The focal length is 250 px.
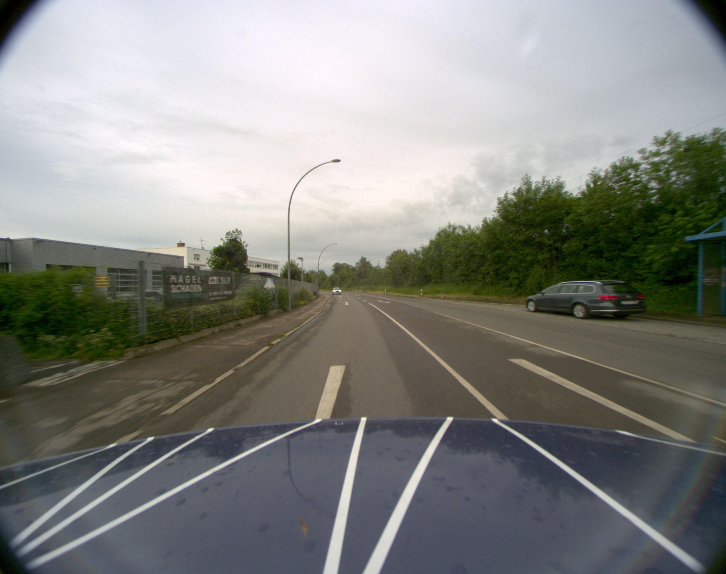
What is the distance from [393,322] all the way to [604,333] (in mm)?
7153

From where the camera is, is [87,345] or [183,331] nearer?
[87,345]

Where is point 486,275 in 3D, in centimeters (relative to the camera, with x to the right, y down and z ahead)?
(1189, -139, 2486)

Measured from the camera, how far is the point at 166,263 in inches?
1372

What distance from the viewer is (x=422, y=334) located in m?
8.61

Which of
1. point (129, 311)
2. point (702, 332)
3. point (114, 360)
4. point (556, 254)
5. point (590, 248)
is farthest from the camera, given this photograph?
point (556, 254)

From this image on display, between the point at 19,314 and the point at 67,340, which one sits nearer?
the point at 19,314

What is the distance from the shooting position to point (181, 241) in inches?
2334

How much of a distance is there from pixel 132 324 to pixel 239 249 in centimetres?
1013

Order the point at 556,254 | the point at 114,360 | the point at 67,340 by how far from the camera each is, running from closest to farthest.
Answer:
the point at 114,360 → the point at 67,340 → the point at 556,254

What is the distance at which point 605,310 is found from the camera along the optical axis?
906 centimetres

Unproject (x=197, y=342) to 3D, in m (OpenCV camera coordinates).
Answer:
(-4.86, 1.52, 7.42)

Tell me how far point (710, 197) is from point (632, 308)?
7.64m

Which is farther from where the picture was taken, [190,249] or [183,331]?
[190,249]

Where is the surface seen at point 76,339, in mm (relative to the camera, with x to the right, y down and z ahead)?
(-6355, 1099, 5635)

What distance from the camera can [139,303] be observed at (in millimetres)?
5595

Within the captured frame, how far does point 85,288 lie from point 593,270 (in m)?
22.0

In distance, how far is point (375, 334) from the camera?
9002 millimetres

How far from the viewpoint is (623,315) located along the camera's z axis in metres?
8.92

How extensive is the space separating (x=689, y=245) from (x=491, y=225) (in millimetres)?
11366

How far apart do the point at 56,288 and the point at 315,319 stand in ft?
30.9

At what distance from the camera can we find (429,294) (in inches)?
1284

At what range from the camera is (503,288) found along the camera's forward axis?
72.9 feet
